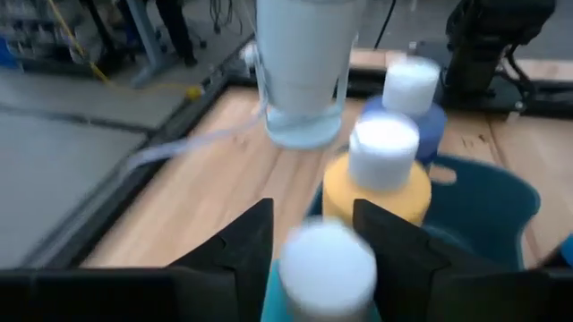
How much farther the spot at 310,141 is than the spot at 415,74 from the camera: 20.7 cm.
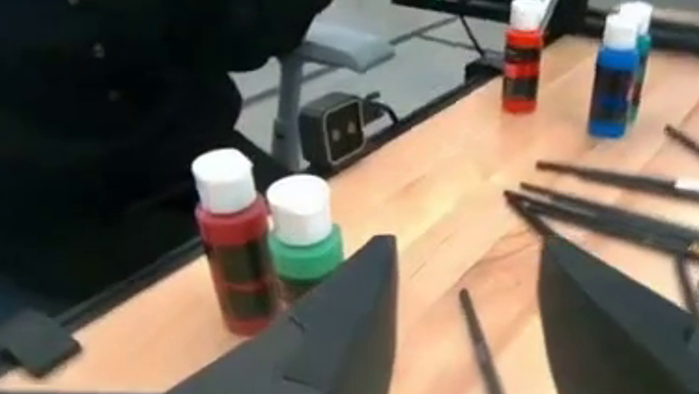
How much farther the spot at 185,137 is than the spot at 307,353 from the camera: 75.2 cm.
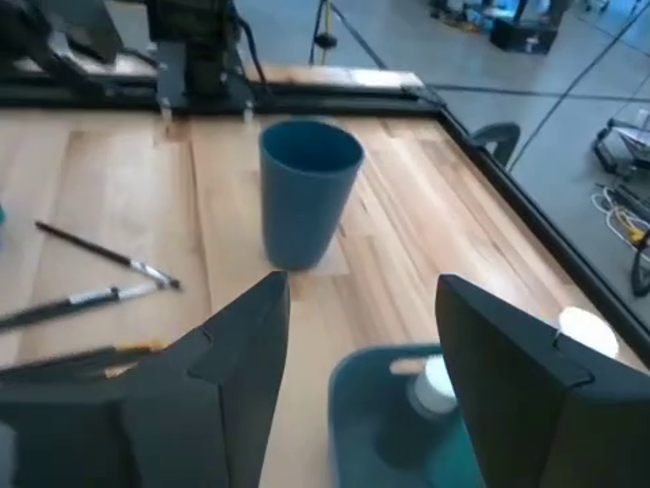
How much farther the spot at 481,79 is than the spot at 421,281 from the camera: 288.2 cm.
